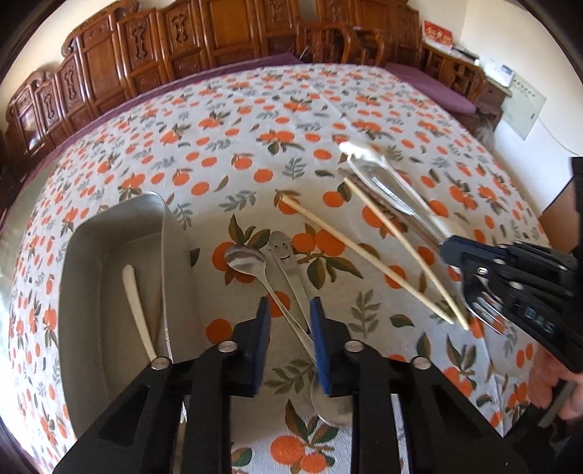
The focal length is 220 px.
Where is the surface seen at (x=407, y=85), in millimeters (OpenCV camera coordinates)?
(308, -429, 416)

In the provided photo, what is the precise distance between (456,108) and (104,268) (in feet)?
4.08

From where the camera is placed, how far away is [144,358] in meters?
0.14

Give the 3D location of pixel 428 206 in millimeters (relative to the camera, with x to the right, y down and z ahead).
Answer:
(152, -46, 212)

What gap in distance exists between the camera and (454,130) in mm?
310

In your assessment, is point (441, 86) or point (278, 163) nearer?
point (278, 163)

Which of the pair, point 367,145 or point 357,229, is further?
point 367,145

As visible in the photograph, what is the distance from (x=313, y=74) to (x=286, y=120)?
0.835 ft

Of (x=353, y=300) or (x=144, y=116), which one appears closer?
(x=353, y=300)

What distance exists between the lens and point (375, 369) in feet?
0.21

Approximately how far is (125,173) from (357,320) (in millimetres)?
351

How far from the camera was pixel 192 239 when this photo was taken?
0.639ft

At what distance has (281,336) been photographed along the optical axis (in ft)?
0.51

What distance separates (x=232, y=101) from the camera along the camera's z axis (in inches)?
13.10

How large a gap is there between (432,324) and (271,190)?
19.6 cm

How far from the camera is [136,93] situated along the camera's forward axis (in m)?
0.75

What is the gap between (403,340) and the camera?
0.15m

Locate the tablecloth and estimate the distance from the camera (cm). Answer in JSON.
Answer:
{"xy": [255, 120], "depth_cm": 29.3}
